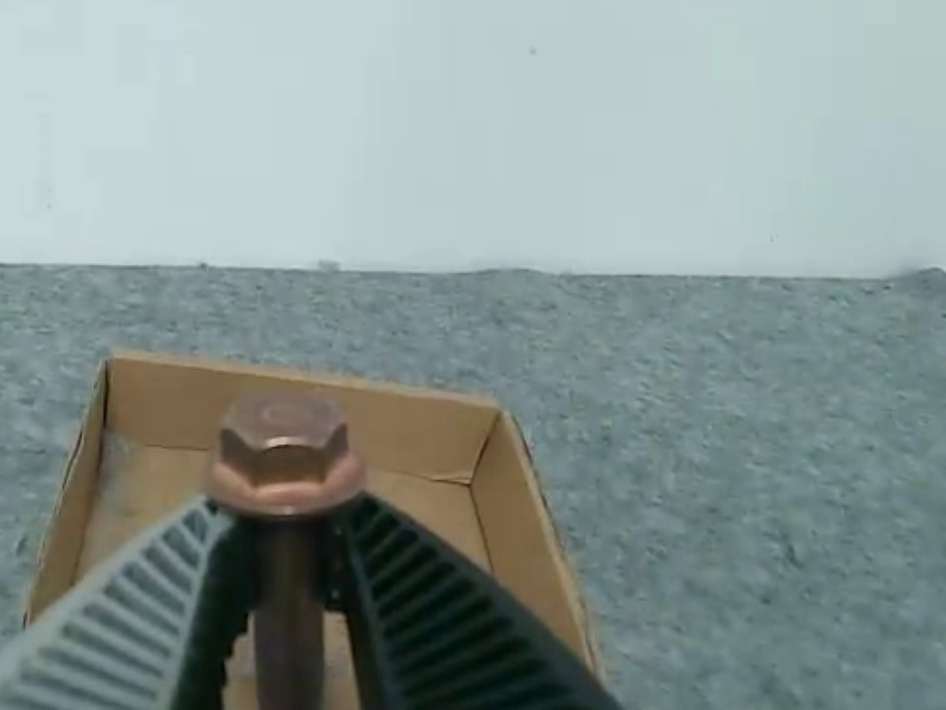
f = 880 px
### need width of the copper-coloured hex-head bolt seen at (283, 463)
Around 0.020 m.

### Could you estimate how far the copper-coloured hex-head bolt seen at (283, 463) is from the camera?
Around 0.114 m.

